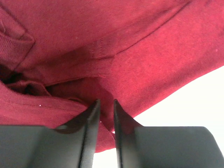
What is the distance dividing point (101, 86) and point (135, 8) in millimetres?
80

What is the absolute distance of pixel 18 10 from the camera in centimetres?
9.5

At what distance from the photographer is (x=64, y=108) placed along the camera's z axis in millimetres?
135

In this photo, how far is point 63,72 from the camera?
0.126m

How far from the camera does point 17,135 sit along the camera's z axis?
0.105ft

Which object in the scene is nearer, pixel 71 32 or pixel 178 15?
pixel 71 32

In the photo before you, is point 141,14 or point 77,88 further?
point 77,88

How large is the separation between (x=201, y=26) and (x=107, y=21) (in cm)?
9.9

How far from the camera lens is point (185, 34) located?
0.451 feet

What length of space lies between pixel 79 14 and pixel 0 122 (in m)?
0.137

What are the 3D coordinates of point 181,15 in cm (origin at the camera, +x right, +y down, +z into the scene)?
(6.5, -6.6, 12.7)

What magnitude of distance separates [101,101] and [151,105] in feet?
0.205

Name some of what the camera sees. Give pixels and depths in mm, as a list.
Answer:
- dark maroon red cloth t-shirt (140, 52): 140 mm

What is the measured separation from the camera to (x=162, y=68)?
154 mm

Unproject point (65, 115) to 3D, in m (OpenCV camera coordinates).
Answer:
(-0.050, 0.031, 0.145)

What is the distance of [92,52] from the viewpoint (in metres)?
0.125

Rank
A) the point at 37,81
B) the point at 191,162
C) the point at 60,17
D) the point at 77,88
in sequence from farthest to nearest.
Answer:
the point at 77,88 > the point at 37,81 > the point at 60,17 > the point at 191,162

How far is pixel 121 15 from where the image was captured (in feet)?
0.342
